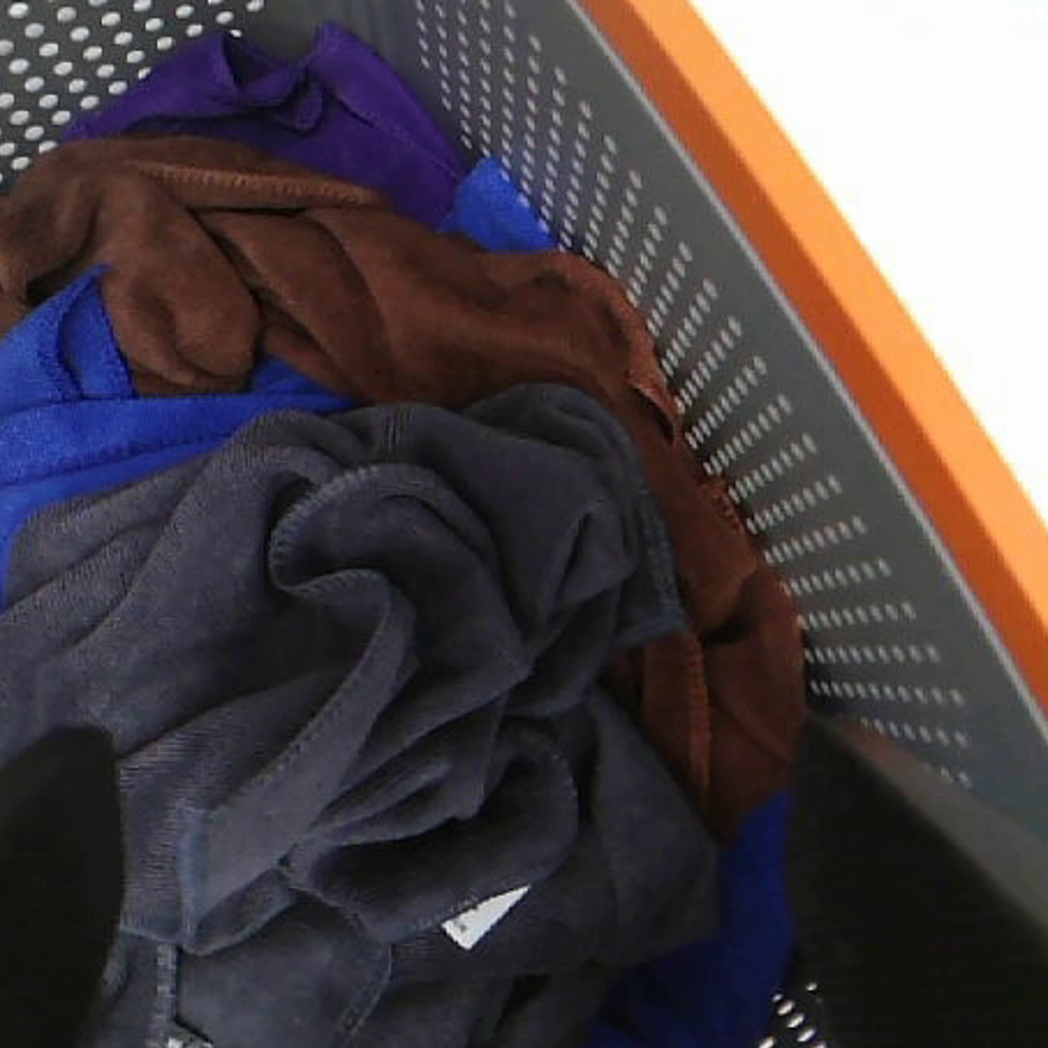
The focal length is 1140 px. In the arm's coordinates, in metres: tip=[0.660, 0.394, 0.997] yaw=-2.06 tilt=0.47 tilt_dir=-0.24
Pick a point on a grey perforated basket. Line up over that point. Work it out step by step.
Grey perforated basket: pixel (685, 304)
Where the gripper would land: (515, 692)
Gap right in the image ≈ 0.041 m
Gap up in the image ≈ 0.095 m
Image right, in the arm's axes = (cos(yaw), sin(yaw)) = (cos(-2.06), sin(-2.06)) = (-0.470, -0.883)
Image up, in the arm's axes = (-sin(yaw), cos(yaw)) = (0.883, -0.470)
Move = gap right × image right + gap up × image up = 0.041 × (-0.470, -0.883) + 0.095 × (0.883, -0.470) = (0.065, -0.081) m
New position = tip + move = (0.660, 0.394) + (0.065, -0.081) = (0.725, 0.313) m
Length of the move = √(0.065² + (-0.081)²) = 0.104 m
Lined up already (within 0.02 m)? 0.104 ≥ 0.02, so no
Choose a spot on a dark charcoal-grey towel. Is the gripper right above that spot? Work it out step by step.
Dark charcoal-grey towel: pixel (387, 672)
Where the gripper would land: (515, 692)
Gap right in the image ≈ -0.028 m
Gap up in the image ≈ 0.006 m
Image right, in the arm's axes = (cos(yaw), sin(yaw)) = (cos(-2.06), sin(-2.06)) = (-0.470, -0.883)
Image up, in the arm's axes = (-sin(yaw), cos(yaw)) = (0.883, -0.470)
Move = gap right × image right + gap up × image up = -0.028 × (-0.470, -0.883) + 0.006 × (0.883, -0.470) = (0.018, 0.022) m
New position = tip + move = (0.660, 0.394) + (0.018, 0.022) = (0.678, 0.416) m
Length of the move = √(0.018² + 0.022²) = 0.028 m
Lined up (within 0.02 m)? 0.028 ≥ 0.02, so no
